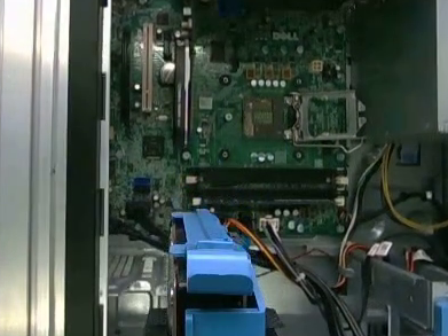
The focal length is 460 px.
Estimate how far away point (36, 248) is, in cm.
46.4
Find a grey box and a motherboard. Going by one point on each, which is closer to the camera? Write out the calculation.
Grey box: pixel (407, 48), depth ≈ 36.1 cm
Motherboard: pixel (236, 119), depth ≈ 45.8 cm
Compare the depths: 36.1 < 45.8
Answer: grey box
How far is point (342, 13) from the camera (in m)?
0.465
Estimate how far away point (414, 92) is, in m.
0.352
